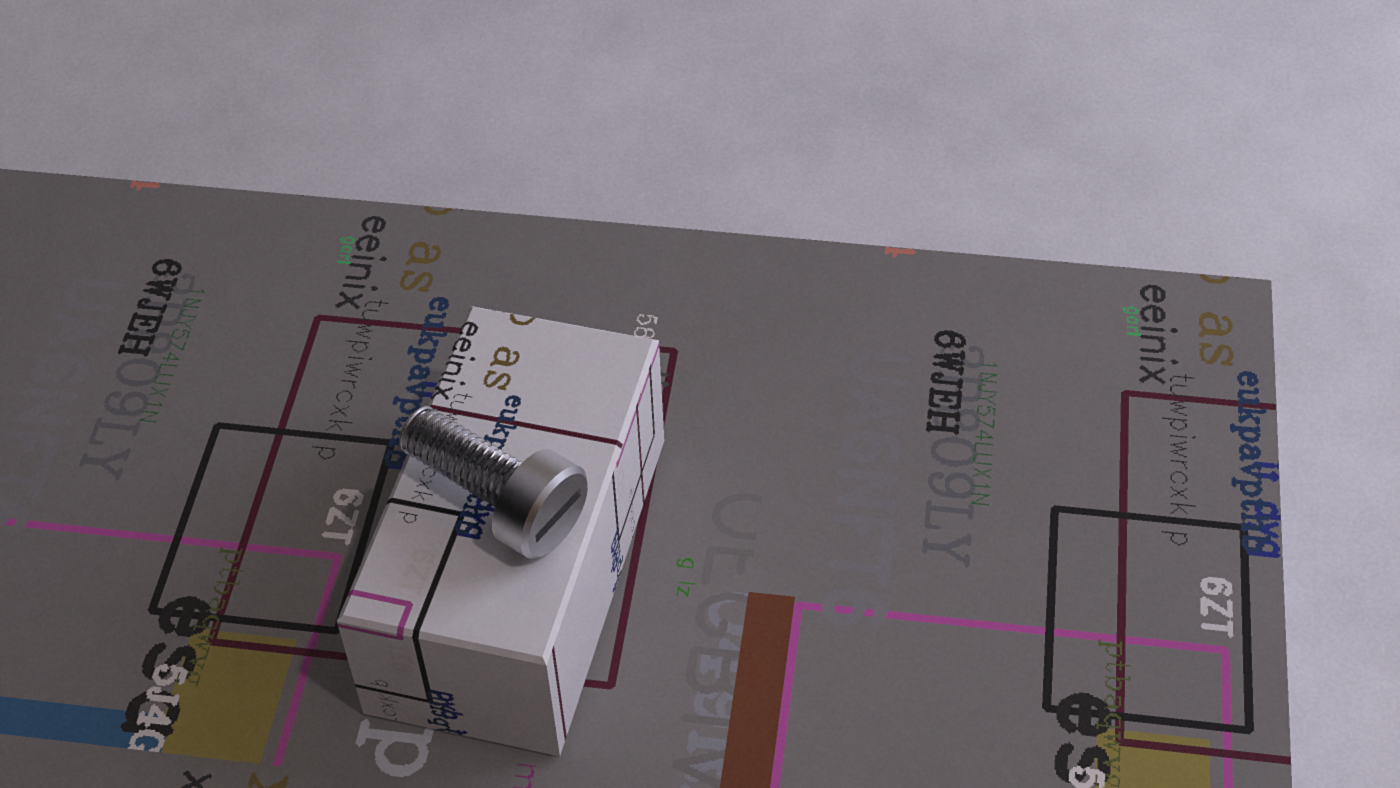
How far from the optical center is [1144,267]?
1.378 ft

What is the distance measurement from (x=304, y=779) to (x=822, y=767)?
0.257 ft

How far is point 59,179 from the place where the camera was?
397mm

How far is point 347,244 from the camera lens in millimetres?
385

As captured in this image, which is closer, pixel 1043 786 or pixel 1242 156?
pixel 1043 786

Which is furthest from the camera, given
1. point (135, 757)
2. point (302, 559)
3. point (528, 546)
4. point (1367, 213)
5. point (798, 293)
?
point (1367, 213)

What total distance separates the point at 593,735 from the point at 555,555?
3.2 centimetres

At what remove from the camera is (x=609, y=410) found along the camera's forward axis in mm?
324

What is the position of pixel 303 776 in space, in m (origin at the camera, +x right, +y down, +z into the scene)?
(-0.060, 0.058, 0.317)

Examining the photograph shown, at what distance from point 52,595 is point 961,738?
14.7cm

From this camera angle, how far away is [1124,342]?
1.205 feet

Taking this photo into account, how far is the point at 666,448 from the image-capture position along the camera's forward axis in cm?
35.5

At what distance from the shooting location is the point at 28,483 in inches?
13.89

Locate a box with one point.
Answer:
(474,596)

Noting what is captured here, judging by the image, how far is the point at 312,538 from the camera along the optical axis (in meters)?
0.345

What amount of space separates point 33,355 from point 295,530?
0.064 metres

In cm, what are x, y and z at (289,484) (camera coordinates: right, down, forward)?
(-6.9, 1.5, 35.2)
